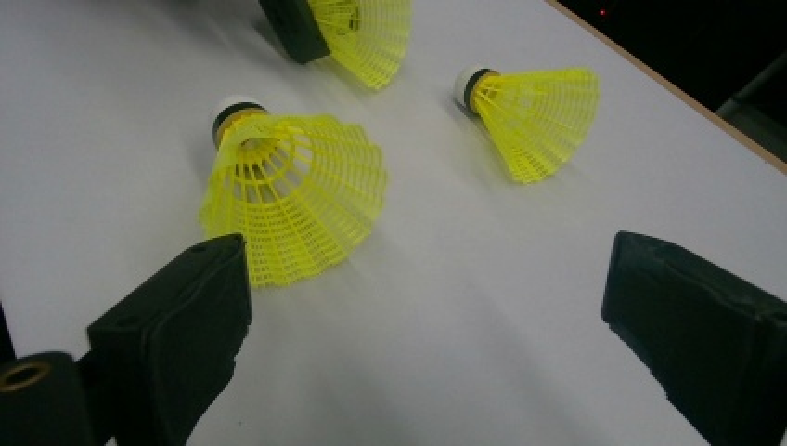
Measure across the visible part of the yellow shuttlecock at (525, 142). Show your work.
True size: about 5.8 cm
Opposite edges: (525, 181), (527, 73)
Size in the image = sqrt((527 - 525)^2 + (181 - 73)^2) = 108 px
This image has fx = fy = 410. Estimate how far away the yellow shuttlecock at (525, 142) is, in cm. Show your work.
Depth = focal length * true size / size in the image = 410 * 5.8 / 108 = 22.0 cm
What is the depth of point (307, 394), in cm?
12.8
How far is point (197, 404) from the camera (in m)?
0.07
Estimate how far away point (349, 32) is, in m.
0.25
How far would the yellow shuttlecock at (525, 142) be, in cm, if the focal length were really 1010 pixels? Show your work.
Depth = focal length * true size / size in the image = 1010 * 5.8 / 108 = 54.2 cm
